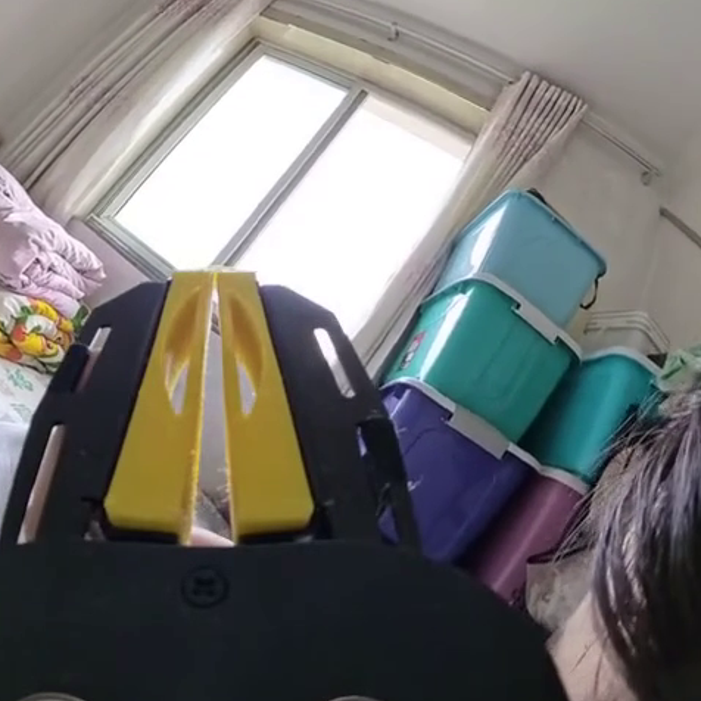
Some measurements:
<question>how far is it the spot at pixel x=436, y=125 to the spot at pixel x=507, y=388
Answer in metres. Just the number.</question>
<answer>1.53</answer>
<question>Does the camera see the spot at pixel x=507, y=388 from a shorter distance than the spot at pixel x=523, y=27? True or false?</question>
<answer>true</answer>
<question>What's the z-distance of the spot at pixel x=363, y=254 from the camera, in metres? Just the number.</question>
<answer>1.86</answer>
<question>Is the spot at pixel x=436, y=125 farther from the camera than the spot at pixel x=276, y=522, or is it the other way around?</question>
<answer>spot at pixel x=436, y=125</answer>
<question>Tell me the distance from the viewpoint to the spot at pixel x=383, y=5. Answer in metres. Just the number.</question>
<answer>1.77</answer>
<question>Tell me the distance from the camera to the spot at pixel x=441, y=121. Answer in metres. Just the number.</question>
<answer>1.96</answer>
